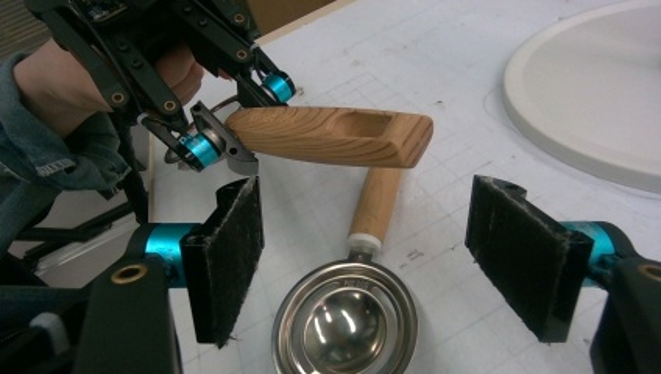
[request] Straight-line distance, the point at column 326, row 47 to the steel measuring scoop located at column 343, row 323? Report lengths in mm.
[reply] The distance is about 352mm.
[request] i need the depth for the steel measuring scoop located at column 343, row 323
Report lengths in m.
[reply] I'd estimate 0.168m.
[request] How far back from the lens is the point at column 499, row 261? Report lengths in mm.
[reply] About 92mm from the camera.
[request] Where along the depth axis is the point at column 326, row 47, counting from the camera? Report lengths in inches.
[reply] About 16.7in.
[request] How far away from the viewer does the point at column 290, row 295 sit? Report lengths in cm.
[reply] It's about 18.3cm away.
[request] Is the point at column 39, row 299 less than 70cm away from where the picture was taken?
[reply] Yep.
